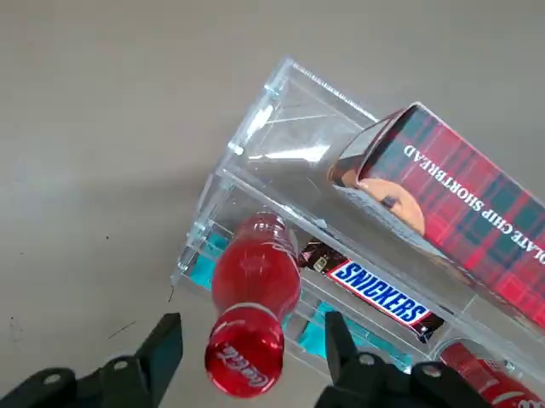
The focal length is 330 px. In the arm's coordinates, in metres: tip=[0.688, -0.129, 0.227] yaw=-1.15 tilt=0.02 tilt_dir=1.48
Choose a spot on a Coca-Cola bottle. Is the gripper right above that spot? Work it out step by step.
Coca-Cola bottle: pixel (249, 303)
Where the gripper would land: (255, 320)
Gap right in the image ≈ 0.000 m
Gap up in the image ≈ 0.019 m
Image right, in the arm's axes = (cos(yaw), sin(yaw)) = (cos(-1.15), sin(-1.15)) = (0.408, -0.913)
Image up, in the arm's axes = (-sin(yaw), cos(yaw)) = (0.913, 0.408)
Move = gap right × image right + gap up × image up = 0.000 × (0.408, -0.913) + 0.019 × (0.913, 0.408) = (0.017, 0.008) m
New position = tip + move = (0.688, -0.129) + (0.017, 0.008) = (0.705, -0.121) m
Distance to move = √(0.017² + 0.008²) = 0.019 m
Lined up (within 0.02 m)? 0.019 < 0.02, so yes
